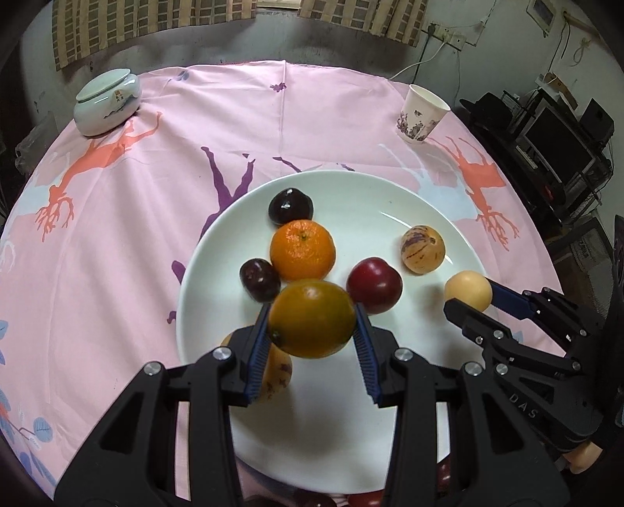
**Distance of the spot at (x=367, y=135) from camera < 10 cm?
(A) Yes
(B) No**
B

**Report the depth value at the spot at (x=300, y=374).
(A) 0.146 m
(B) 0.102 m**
A

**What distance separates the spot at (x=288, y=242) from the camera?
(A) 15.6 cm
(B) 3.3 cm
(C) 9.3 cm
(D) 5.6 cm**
A

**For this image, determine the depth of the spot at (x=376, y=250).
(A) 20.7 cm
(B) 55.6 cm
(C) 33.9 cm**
A

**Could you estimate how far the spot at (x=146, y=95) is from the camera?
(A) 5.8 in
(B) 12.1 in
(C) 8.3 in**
B

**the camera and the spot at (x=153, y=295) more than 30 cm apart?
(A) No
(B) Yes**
A

